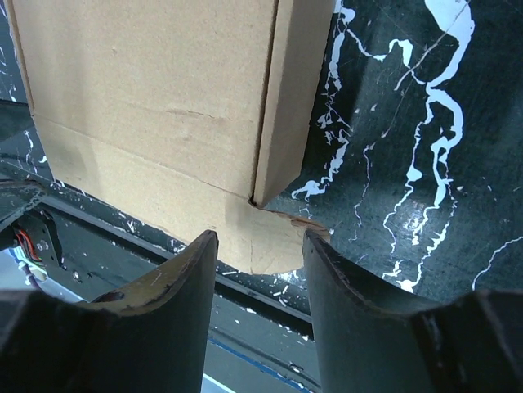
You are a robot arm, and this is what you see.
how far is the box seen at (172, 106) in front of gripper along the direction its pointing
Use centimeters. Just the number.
5.1
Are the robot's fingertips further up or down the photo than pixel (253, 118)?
down
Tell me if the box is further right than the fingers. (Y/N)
N
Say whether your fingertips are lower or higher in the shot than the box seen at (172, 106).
lower
